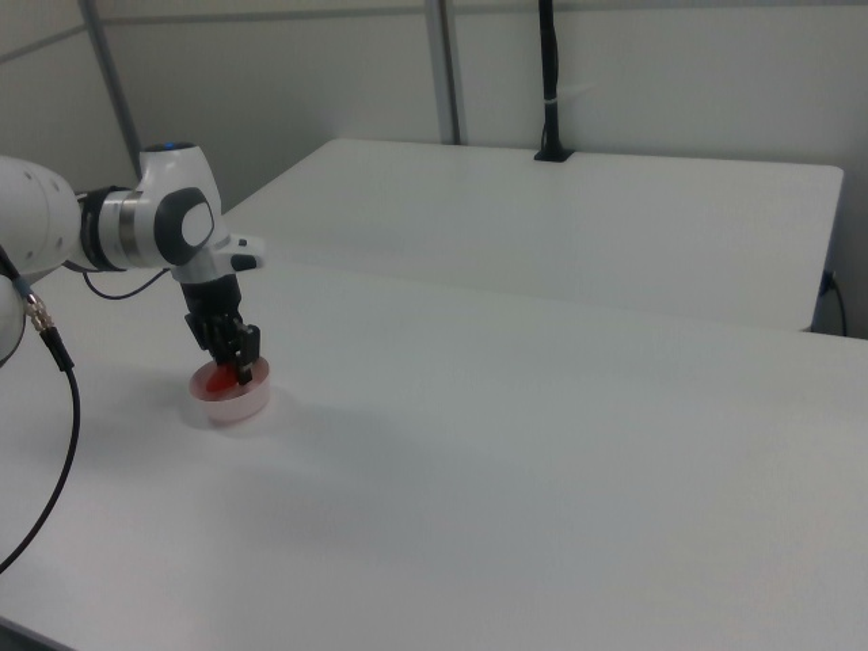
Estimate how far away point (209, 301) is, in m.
1.125
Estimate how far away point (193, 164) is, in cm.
104.0
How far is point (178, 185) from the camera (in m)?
1.012
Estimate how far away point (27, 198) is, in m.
0.726
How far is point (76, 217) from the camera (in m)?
0.790
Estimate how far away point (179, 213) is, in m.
0.983
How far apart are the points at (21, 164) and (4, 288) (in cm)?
17.6
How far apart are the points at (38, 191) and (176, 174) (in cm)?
28.6
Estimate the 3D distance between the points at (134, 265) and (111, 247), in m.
0.034
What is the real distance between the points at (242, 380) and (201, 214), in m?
0.285
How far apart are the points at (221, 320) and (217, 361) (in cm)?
9.1
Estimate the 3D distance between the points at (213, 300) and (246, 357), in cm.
9.5
